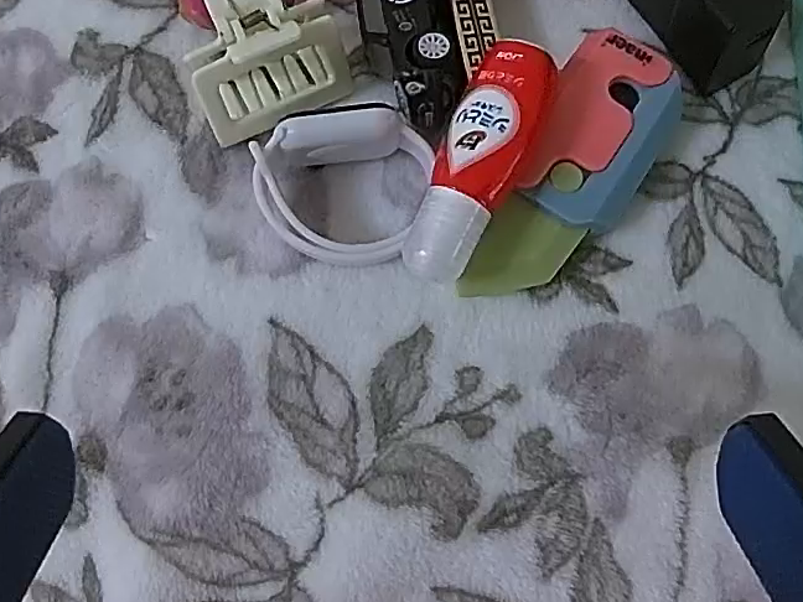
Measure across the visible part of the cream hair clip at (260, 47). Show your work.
Actual span: about 5.4 cm
Edges: (187, 82), (339, 11)
Apparent span = sqrt((339 - 187)^2 + (82 - 11)^2) = 168 px
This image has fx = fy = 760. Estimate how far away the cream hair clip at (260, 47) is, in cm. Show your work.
Distance = focal length * actual span / apparent span = 760 * 5.4 / 168 = 24.4 cm
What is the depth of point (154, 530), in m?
0.21
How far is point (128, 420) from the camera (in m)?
0.23
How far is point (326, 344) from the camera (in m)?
0.23
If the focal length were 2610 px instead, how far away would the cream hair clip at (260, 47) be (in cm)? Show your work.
Distance = focal length * actual span / apparent span = 2610 * 5.4 / 168 = 83.9 cm
